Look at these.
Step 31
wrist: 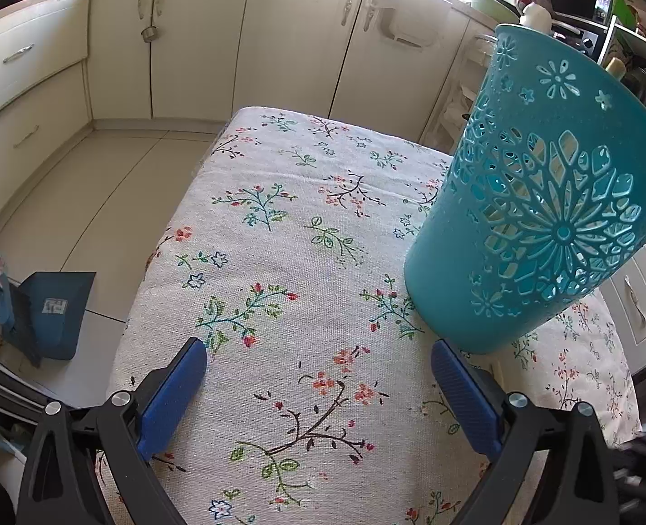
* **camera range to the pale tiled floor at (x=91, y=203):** 65.0 centimetres
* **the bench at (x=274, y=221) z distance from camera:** 17.4 centimetres
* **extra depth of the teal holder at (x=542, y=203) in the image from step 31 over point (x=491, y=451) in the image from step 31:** 2.3 centimetres
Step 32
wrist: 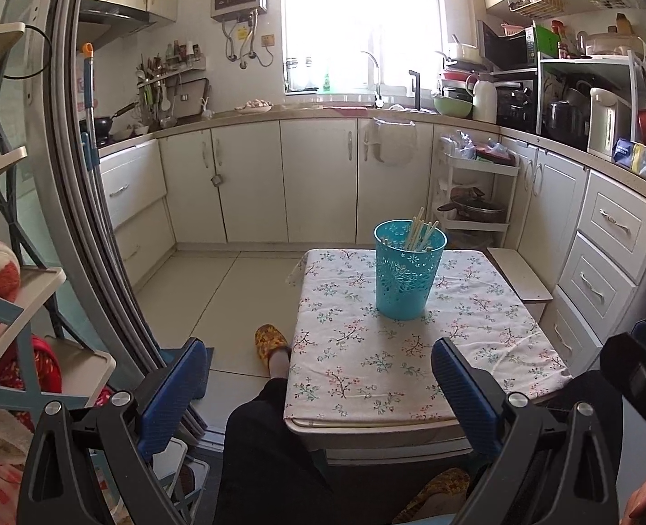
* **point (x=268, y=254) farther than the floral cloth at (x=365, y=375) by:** 115.3 centimetres
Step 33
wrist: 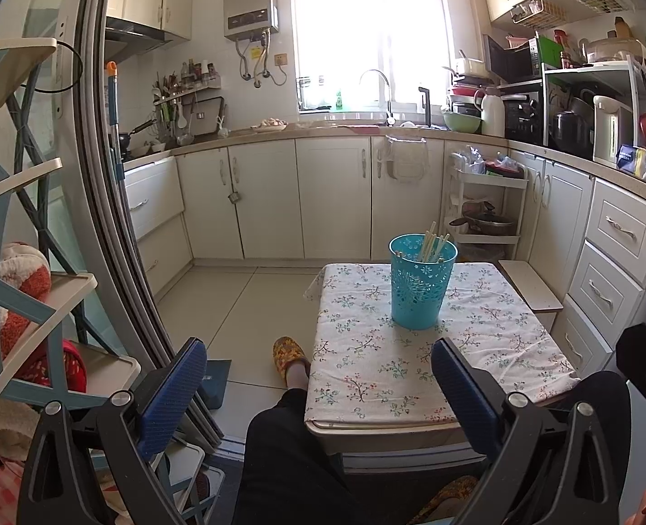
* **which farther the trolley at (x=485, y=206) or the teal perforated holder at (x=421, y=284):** The trolley
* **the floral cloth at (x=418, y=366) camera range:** 43.4 centimetres
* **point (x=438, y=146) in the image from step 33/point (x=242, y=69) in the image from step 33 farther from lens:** Point (x=242, y=69) in the image from step 33
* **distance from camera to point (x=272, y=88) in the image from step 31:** 84.5 centimetres
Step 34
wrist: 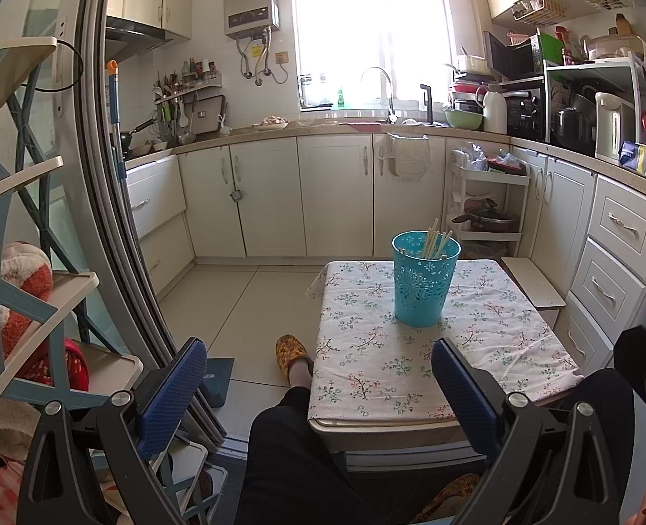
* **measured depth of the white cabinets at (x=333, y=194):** 137.8 centimetres
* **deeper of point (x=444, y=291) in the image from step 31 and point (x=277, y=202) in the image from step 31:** Point (x=277, y=202) in the image from step 31
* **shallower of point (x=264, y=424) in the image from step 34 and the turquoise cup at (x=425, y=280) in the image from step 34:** Point (x=264, y=424) in the image from step 34
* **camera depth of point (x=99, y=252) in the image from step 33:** 33.9 centimetres
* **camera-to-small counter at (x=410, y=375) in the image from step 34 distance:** 41.3 centimetres
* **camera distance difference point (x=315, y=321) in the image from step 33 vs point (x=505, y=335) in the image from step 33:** 73.3 centimetres
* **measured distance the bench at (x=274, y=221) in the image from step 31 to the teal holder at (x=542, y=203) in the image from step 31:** 14.8 centimetres
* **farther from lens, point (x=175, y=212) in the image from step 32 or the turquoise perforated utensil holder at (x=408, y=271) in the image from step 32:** Point (x=175, y=212) in the image from step 32
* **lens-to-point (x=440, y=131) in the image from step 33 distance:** 115.1 centimetres
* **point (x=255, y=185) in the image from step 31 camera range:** 19.0 centimetres
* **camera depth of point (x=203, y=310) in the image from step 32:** 116.1 centimetres
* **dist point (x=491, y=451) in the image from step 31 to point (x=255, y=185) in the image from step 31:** 19.8 centimetres
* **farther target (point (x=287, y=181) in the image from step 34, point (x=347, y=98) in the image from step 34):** Point (x=347, y=98) in the image from step 34
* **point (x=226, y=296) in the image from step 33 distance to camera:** 138.8 centimetres
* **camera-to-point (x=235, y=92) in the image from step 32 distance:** 155.4 centimetres
